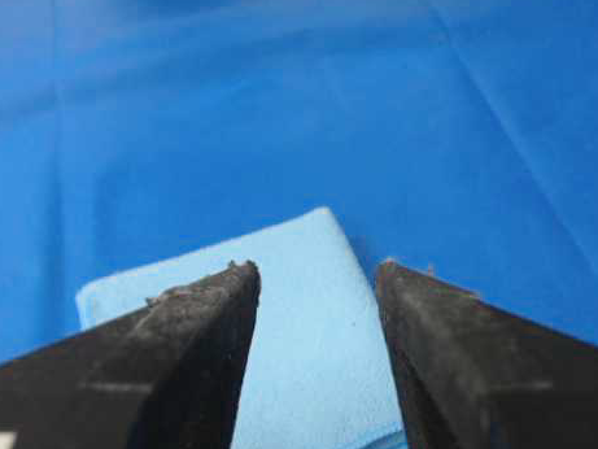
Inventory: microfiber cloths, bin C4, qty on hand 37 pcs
Prompt: What's the distance from my viewpoint to the towel at 310,373? In cm, please.
Response: 37.9 cm

Prompt: Camera-to-pixel 330,33 range? In cm, please.
Response: 62.4 cm

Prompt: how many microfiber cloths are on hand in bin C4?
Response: There are 37 pcs on hand.

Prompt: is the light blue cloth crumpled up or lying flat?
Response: It's lying mostly flat.

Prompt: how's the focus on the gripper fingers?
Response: A bit soft and blurry

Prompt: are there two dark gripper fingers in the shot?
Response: Yes, two dark fingers come in from the bottom corners.

